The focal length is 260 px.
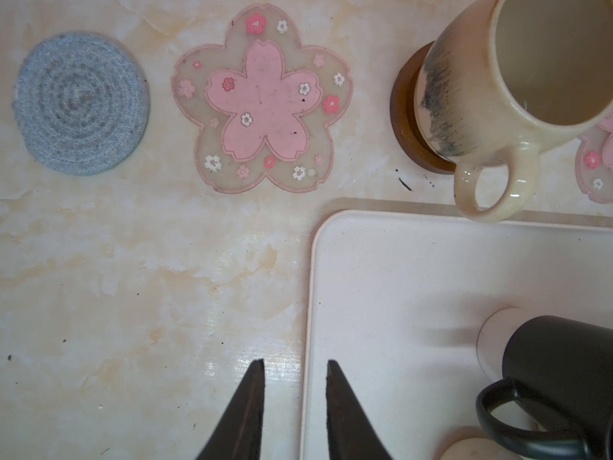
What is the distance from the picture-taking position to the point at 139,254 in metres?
0.213

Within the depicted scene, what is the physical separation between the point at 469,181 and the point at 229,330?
22.2cm

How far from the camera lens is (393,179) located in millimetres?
236

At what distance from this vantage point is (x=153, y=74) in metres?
0.212

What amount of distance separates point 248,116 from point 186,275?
139 millimetres

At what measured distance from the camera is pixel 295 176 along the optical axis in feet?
0.738

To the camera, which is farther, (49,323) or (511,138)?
(49,323)

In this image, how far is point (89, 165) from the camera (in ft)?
0.665

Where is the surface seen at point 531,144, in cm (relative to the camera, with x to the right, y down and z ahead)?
(12.8, -4.6, 15.3)

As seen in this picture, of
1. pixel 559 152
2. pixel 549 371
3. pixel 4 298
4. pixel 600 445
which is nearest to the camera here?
pixel 600 445

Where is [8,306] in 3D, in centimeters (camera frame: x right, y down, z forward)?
(-24.7, 6.0, 20.3)

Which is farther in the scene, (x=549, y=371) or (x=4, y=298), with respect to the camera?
(x=4, y=298)

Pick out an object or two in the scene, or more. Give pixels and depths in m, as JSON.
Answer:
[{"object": "black cup", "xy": [584, 382], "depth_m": 0.160}, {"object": "dark brown coaster", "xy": [404, 116], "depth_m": 0.225}]

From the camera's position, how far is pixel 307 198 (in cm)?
22.8

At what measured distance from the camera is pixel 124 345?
21.3 cm

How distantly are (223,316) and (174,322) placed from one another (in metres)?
0.042

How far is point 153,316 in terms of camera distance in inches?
8.48

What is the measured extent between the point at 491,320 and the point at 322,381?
0.160m
